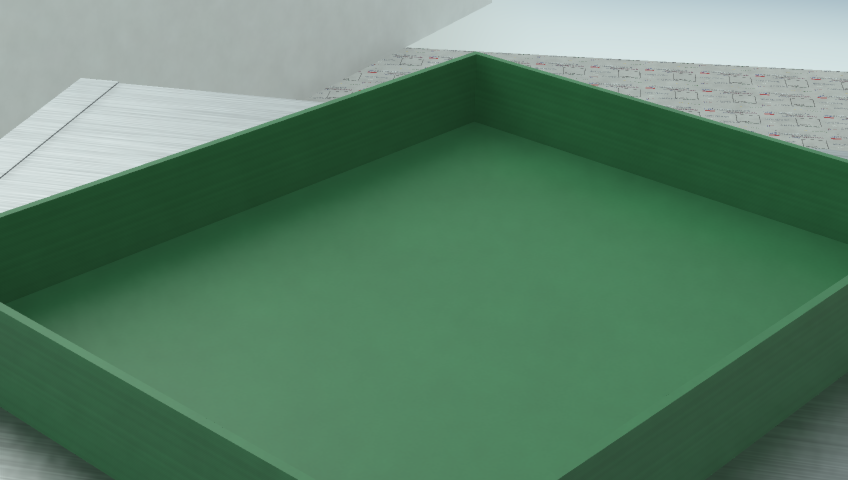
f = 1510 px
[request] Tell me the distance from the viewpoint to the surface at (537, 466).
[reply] 334 millimeters.
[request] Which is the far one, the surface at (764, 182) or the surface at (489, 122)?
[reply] Looks like the surface at (489, 122).
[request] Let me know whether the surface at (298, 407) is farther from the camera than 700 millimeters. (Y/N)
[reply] N.
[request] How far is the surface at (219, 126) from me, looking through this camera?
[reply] Its depth is about 528 millimeters.
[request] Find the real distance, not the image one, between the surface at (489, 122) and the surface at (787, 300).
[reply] Around 149 millimeters.
